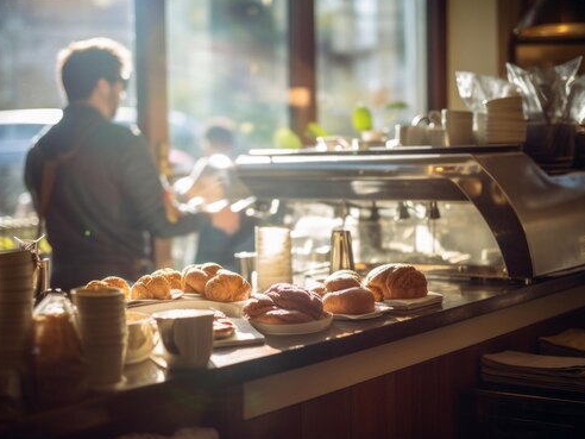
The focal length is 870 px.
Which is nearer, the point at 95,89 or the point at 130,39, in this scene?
the point at 95,89

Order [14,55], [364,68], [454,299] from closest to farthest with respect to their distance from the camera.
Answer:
[454,299], [14,55], [364,68]

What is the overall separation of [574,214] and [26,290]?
6.50 ft

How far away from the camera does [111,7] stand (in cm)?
447

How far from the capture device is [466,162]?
2604 millimetres

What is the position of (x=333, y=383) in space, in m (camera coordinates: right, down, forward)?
(0.10, 0.39, 2.06)

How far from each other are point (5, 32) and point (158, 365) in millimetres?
2873

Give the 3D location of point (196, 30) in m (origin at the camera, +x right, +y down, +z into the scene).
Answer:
(-0.52, -1.03, 4.72)

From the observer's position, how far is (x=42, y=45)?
168 inches

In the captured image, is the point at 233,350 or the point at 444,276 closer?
the point at 233,350

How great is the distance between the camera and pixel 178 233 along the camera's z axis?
355cm

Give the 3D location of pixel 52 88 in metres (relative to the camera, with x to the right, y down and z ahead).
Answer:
(-1.20, -0.65, 4.31)

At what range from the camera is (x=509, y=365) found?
99.8 inches

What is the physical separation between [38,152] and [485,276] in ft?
5.69

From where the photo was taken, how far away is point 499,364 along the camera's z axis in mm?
2555

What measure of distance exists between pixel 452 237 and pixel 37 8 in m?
2.48

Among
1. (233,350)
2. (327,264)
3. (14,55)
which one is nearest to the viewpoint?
(233,350)

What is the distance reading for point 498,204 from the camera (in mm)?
2598

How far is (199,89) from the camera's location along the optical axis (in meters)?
4.75

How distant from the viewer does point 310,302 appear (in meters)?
2.06

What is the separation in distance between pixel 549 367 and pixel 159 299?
112 centimetres

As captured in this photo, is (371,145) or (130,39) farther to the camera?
(130,39)

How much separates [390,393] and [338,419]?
0.77 ft
